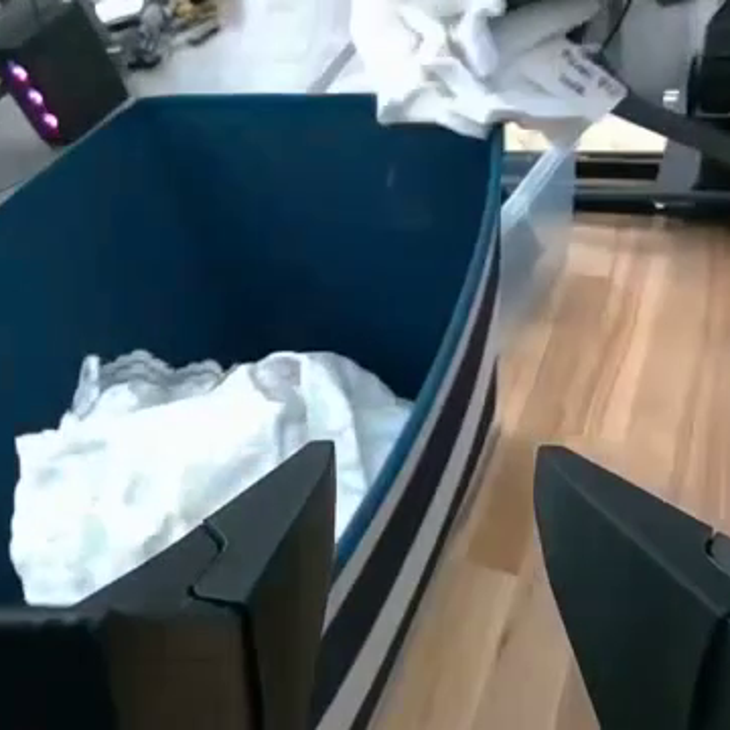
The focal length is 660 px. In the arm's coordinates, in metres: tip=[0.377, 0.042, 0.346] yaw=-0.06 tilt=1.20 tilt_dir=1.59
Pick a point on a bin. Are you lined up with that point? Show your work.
Bin: pixel (246, 226)
Spot straight below the gripper: below the image
Offset right in the image ≈ -0.129 m
Offset up in the image ≈ 0.341 m
Image right, in the arm's axes = (cos(yaw), sin(yaw)) = (cos(-0.06), sin(-0.06)) = (0.998, -0.060)
Image up, in the arm's axes = (-sin(yaw), cos(yaw)) = (0.060, 0.998)
Move = offset right * image right + offset up * image up = -0.129 * (0.998, -0.060) + 0.341 * (0.060, 0.998) = (-0.108, 0.348) m
New position = tip + move = (0.377, 0.042) + (-0.108, 0.348) = (0.269, 0.390) m
Length of the move = sqrt((-0.108)^2 + 0.348^2) = 0.364 m
Lined up (within 0.02 m)? 0.364 >= 0.02, so no
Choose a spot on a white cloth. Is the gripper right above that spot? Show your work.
White cloth: pixel (175, 434)
Spot straight below the gripper: below the image
Offset right in the image ≈ -0.147 m
Offset up in the image ≈ 0.164 m
Image right, in the arm's axes = (cos(yaw), sin(yaw)) = (cos(-0.06), sin(-0.06)) = (0.998, -0.060)
Image up, in the arm's axes = (-sin(yaw), cos(yaw)) = (0.060, 0.998)
Move = offset right * image right + offset up * image up = -0.147 * (0.998, -0.060) + 0.164 * (0.060, 0.998) = (-0.137, 0.172) m
New position = tip + move = (0.377, 0.042) + (-0.137, 0.172) = (0.240, 0.214) m
Length of the move = sqrt((-0.137)^2 + 0.172^2) = 0.220 m
Lined up (within 0.02 m)? 0.220 >= 0.02, so no
